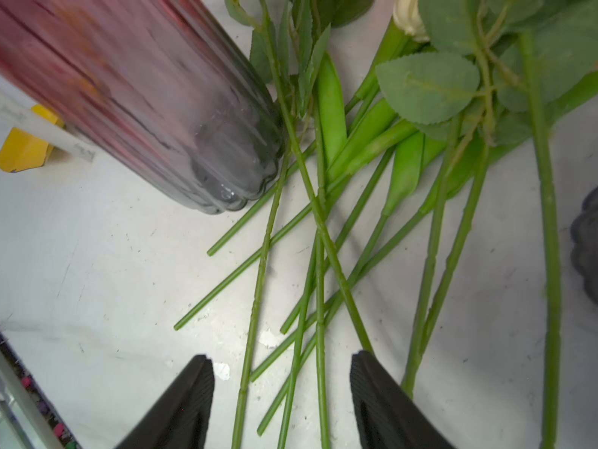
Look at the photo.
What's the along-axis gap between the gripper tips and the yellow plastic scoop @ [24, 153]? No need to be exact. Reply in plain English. Close to 198 mm.
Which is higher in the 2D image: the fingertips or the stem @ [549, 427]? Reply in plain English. The fingertips are higher in the 2D image.
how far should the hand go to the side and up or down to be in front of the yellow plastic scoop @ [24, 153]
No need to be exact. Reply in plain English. Just 266 mm left and 30 mm up.
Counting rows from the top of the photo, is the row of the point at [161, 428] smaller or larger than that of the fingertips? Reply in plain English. The row number is larger for the point at [161, 428].
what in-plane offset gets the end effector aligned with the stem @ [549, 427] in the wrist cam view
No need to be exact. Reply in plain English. Needs 148 mm right and 70 mm down to point at the stem @ [549, 427].
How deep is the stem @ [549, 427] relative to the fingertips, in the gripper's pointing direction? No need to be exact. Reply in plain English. About 17 mm, forward only.
